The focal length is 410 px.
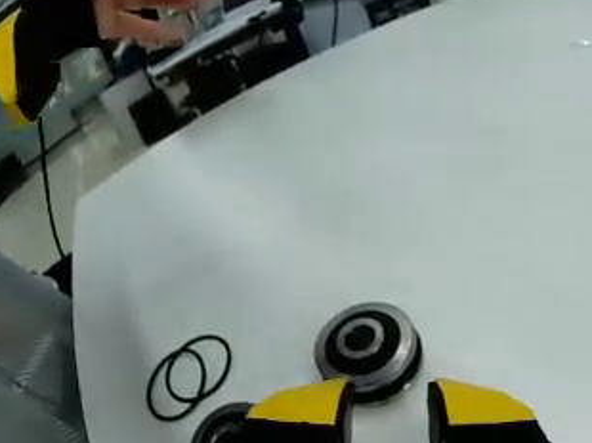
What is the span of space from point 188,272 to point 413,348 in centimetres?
18.5

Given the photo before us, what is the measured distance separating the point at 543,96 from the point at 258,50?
259.7 centimetres

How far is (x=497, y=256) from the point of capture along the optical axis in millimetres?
181

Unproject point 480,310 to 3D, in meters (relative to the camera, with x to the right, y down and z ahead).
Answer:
(0.079, 0.041, 0.163)

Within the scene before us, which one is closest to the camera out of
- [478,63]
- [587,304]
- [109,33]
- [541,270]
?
[587,304]

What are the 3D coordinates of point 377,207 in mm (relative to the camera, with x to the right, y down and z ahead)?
(52, -9, 255)

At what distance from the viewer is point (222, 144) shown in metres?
0.474

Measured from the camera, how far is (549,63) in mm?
330

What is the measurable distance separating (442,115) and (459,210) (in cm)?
13.9

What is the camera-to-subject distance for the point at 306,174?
12.90 inches

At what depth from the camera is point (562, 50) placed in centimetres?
34.7

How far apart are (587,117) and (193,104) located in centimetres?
366.5

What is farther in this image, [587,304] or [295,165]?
[295,165]

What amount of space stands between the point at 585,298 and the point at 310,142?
11.21 inches

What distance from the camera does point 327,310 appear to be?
0.202 m

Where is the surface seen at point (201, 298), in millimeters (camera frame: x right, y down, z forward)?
(-61, 49, 251)

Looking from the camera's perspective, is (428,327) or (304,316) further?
(304,316)

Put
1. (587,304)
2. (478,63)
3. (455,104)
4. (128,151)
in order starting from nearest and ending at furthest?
(587,304) < (455,104) < (478,63) < (128,151)

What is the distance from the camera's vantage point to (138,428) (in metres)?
0.184

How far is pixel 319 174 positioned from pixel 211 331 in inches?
6.06

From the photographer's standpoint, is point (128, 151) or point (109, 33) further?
point (128, 151)

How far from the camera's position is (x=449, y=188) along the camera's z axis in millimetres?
240

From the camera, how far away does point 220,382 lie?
0.624ft
